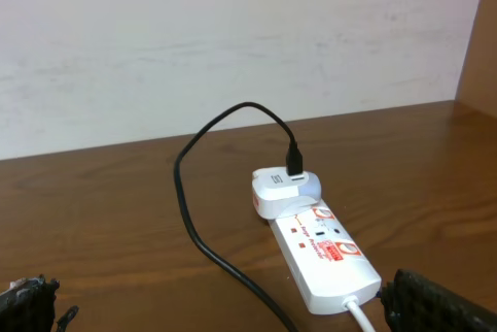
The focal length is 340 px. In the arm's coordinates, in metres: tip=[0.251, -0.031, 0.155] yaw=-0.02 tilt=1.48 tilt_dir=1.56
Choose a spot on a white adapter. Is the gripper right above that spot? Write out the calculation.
White adapter: pixel (285, 190)
Going straight down, the gripper lands: below the picture
Error right in the picture ≈ 0.064 m
Error up in the picture ≈ 0.227 m
Picture right, in the arm's axes = (cos(yaw), sin(yaw)) = (cos(-0.02), sin(-0.02)) = (1.000, -0.020)
Picture up, in the arm's axes = (-sin(yaw), cos(yaw)) = (0.020, 1.000)
Move = error right × picture right + error up × picture up = 0.064 × (1.000, -0.020) + 0.227 × (0.020, 1.000) = (0.069, 0.226) m
Target = tip + move = (0.251, -0.031) + (0.069, 0.226) = (0.320, 0.195) m
Distance to move = √(0.069² + 0.226²) = 0.236 m
Lined up (within 0.02 m)? 0.236 ≥ 0.02, so no
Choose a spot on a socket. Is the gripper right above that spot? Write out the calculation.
Socket: pixel (326, 254)
Going straight down, the gripper lands: below the picture
Error right in the picture ≈ 0.088 m
Error up in the picture ≈ 0.161 m
Picture right, in the arm's axes = (cos(yaw), sin(yaw)) = (cos(-0.02), sin(-0.02)) = (1.000, -0.020)
Picture up, in the arm's axes = (-sin(yaw), cos(yaw)) = (0.020, 1.000)
Move = error right × picture right + error up × picture up = 0.088 × (1.000, -0.020) + 0.161 × (0.020, 1.000) = (0.091, 0.159) m
Target = tip + move = (0.251, -0.031) + (0.091, 0.159) = (0.342, 0.128) m
Distance to move = √(0.091² + 0.159²) = 0.183 m
Lined up (within 0.02 m)? 0.183 ≥ 0.02, so no
